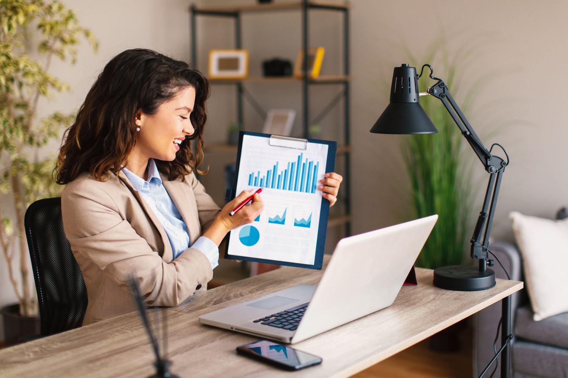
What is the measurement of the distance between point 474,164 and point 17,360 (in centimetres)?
256

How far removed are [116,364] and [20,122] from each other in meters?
2.13

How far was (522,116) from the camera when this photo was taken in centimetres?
295

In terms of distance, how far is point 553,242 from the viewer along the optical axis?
7.94ft

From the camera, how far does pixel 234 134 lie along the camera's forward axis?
3.78 metres

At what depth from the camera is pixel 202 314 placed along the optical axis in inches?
53.9

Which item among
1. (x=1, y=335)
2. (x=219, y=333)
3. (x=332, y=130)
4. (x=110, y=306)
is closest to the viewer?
(x=219, y=333)

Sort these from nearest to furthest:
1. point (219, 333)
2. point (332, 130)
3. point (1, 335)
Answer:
1. point (219, 333)
2. point (1, 335)
3. point (332, 130)

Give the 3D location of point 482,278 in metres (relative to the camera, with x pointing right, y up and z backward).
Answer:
(0.54, -0.24, -1.54)

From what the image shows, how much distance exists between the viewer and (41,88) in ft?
8.95

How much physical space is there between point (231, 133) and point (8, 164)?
4.55ft

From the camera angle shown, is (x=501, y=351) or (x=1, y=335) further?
(x=1, y=335)

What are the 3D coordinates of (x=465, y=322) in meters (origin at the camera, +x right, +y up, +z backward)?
(0.96, -0.71, -3.02)

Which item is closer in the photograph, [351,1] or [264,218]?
[264,218]

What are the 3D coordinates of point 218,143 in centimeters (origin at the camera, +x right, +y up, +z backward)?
(-47, 33, -410)

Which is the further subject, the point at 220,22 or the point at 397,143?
the point at 220,22

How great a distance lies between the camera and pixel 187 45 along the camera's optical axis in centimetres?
398

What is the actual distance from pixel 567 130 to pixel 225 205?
200cm

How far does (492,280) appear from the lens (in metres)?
1.57

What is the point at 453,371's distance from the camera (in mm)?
2717

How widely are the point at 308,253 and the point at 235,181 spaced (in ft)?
0.95

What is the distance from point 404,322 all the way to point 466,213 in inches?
77.0

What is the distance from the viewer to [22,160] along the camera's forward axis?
275 cm
